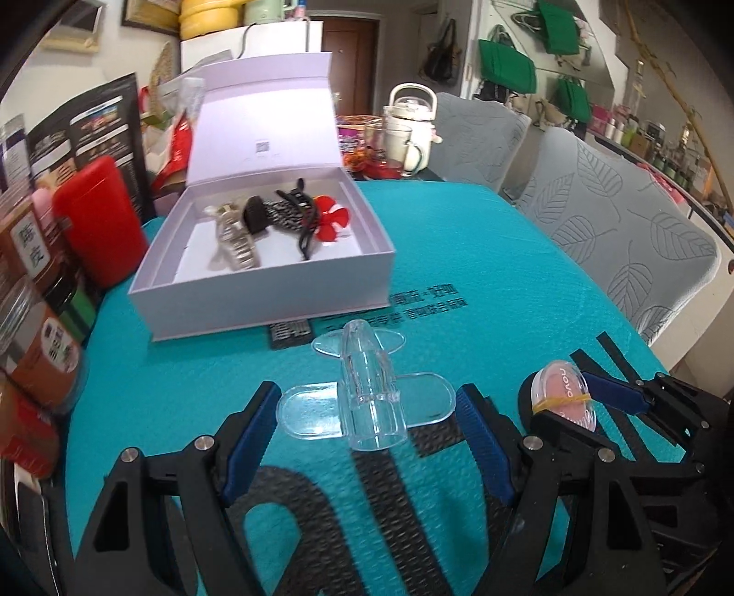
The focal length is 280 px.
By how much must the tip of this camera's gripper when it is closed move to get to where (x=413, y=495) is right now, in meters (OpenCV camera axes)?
(0.029, 0.077, 0.012)

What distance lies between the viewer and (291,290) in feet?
0.692

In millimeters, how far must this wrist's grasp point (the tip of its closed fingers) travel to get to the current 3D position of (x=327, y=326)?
107

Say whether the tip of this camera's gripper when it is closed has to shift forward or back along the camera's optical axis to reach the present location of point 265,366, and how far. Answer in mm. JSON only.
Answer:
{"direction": "forward", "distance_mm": 68}

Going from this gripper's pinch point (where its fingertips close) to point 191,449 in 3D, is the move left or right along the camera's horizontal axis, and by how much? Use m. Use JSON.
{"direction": "left", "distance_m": 0.053}

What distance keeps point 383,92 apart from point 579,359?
3.766m

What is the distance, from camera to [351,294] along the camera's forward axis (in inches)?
9.08

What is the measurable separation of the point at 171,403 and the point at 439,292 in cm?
25.7

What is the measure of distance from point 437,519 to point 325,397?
4.31 inches

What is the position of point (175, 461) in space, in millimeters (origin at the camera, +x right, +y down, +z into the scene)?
(-58, 46, 62)

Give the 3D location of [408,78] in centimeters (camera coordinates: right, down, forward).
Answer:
(46.3, -246.7, 222.0)

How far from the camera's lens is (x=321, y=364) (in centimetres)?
20.5

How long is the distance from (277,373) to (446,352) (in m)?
0.133

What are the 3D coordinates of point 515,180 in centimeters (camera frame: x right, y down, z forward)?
(115.0, -99.4, 177.5)

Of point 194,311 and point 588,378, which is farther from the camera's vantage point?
point 194,311

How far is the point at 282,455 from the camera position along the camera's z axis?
0.155 meters

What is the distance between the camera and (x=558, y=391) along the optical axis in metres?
0.130

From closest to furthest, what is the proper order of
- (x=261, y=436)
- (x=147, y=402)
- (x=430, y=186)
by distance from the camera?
(x=261, y=436) < (x=147, y=402) < (x=430, y=186)

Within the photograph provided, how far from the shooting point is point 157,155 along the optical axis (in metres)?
0.298

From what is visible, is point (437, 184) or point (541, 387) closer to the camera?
point (541, 387)

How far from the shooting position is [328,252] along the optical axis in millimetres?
299

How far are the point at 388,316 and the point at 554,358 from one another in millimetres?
165

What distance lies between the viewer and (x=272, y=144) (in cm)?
33.3

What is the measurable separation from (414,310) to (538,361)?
0.126m

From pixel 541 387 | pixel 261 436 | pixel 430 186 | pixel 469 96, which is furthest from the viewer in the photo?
pixel 469 96

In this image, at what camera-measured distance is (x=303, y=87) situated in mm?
359

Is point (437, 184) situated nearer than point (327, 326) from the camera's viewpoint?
No
